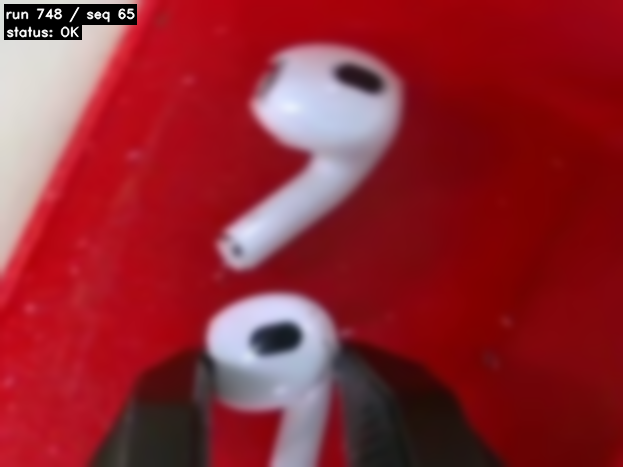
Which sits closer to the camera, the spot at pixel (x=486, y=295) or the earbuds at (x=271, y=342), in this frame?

The earbuds at (x=271, y=342)

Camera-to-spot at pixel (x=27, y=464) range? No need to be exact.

About 11cm

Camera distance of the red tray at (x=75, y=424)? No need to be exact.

About 11cm

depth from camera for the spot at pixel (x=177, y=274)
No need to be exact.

About 11cm

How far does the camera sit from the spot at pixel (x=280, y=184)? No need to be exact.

About 11cm

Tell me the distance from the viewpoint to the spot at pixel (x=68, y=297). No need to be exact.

About 11cm

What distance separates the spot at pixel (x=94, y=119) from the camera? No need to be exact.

About 11cm

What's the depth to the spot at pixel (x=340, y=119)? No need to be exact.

About 10cm

